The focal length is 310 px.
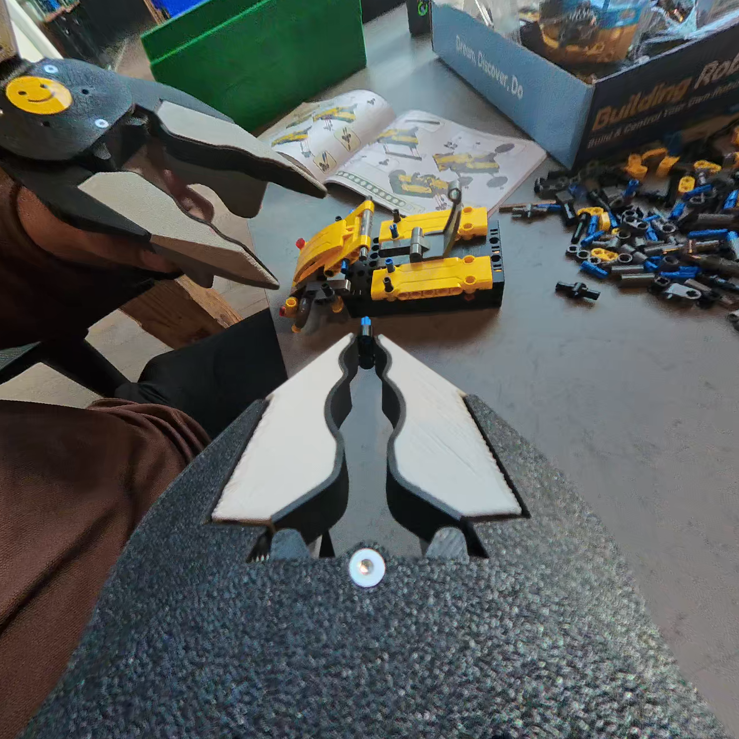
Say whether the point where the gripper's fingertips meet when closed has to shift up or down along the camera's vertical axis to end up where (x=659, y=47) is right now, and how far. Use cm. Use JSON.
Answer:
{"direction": "up", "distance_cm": 27.8}

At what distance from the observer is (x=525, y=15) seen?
11.25 inches

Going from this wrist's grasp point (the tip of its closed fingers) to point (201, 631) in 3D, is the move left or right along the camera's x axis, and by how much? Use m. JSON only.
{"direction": "left", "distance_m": 0.024}

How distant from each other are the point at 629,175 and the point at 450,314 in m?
0.168

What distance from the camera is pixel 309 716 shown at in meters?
0.038

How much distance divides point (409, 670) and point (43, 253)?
0.314 meters

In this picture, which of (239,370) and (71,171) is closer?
(71,171)

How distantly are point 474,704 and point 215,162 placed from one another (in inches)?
10.03

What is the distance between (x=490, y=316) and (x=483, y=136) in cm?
21.2

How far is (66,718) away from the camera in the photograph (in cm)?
4.0

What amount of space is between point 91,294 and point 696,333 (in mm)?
423

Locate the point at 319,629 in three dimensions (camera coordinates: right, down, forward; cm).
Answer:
(-0.7, 3.7, 4.5)

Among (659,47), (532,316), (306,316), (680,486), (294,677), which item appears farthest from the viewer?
(659,47)

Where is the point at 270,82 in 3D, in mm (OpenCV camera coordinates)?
(-133, -387, 419)

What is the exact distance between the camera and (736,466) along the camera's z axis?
0.445 feet

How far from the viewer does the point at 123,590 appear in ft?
0.171

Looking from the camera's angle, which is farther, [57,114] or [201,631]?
[57,114]

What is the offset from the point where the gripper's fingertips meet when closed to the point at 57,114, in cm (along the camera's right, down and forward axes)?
(-15.7, -11.5, 0.3)

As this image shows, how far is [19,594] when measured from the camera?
0.508 ft

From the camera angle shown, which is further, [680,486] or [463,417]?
[680,486]

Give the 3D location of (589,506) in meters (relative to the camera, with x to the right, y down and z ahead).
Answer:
(0.101, 0.063, 0.143)

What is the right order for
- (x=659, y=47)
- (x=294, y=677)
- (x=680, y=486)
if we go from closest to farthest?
(x=294, y=677) → (x=680, y=486) → (x=659, y=47)

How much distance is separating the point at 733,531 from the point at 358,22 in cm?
62.3

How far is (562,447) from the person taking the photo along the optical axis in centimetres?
15.7

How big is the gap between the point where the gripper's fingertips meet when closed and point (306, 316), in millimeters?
82

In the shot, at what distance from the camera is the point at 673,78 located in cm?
20.4

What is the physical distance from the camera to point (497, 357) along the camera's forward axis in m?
0.190
